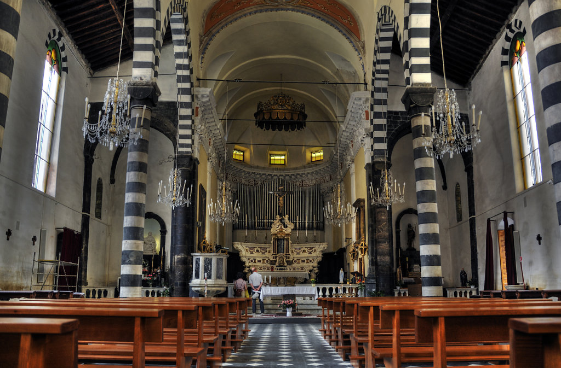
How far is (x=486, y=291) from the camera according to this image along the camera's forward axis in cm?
1106

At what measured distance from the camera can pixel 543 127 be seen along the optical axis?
11.1 metres

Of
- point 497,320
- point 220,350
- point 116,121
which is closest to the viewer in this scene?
point 497,320

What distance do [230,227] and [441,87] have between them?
12729mm

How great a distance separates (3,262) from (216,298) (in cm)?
637

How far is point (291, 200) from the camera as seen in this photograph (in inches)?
1009

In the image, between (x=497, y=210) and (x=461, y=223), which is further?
(x=461, y=223)

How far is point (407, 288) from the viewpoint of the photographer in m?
15.4

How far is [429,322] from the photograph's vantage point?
3.18 meters

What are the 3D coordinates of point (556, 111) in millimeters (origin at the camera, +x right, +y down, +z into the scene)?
(3436, -899, 6066)

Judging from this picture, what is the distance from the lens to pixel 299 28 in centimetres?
1814

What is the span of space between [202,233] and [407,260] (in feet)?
24.3

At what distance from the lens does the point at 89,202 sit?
15.5 meters

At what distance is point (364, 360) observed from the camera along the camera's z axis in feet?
18.8

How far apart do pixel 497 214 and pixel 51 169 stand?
1236 cm

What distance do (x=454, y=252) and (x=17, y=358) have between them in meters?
17.7

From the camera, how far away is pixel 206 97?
1573 cm

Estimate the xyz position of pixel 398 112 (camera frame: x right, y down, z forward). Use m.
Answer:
(3.74, -2.27, 15.55)

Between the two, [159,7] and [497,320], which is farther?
[159,7]

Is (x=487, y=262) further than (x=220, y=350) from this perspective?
Yes

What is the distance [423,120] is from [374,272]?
20.3 feet

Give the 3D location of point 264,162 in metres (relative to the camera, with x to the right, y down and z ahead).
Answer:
(-0.90, -1.20, 27.30)

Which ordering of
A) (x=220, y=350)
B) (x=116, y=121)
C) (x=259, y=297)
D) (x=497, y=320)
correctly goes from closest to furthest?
1. (x=497, y=320)
2. (x=220, y=350)
3. (x=116, y=121)
4. (x=259, y=297)
